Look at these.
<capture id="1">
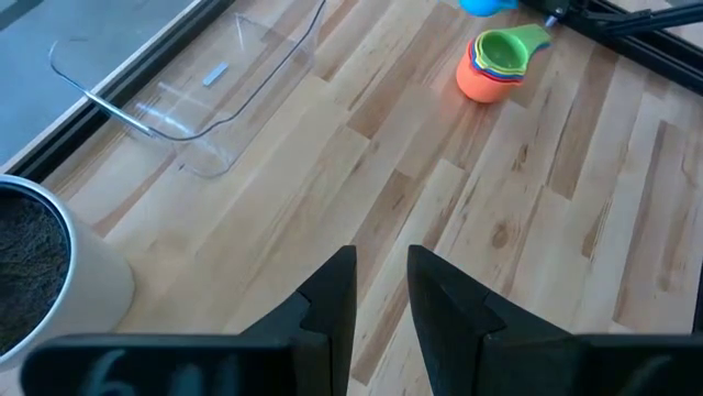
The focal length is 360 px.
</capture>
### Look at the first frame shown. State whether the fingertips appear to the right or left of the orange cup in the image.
left

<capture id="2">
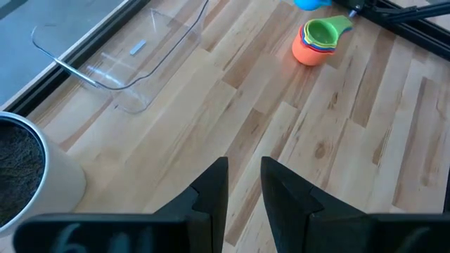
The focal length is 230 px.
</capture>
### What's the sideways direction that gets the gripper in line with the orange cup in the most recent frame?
right

